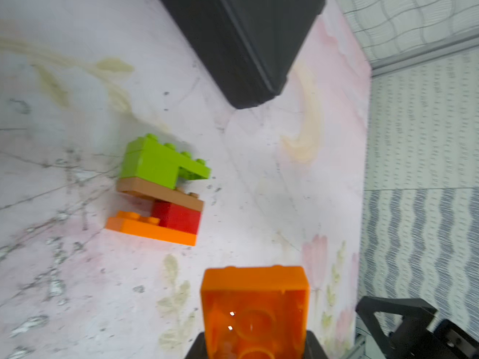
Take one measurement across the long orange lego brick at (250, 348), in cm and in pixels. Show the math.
Real span ≈ 3.1 cm
Opposite edges: (206, 349), (304, 347)
Span in the image = √((304 − 206)² + (349 − 347)²) = 98 px
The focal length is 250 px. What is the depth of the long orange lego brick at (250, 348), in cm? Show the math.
Distance = focal length × real span / span in the image = 250 × 3.1 / 98 = 7.9 cm
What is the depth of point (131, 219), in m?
0.174
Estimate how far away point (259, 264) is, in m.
0.333
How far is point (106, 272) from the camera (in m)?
0.190
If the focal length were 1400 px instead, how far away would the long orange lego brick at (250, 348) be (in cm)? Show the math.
Distance = focal length × real span / span in the image = 1400 × 3.1 / 98 = 44.3 cm
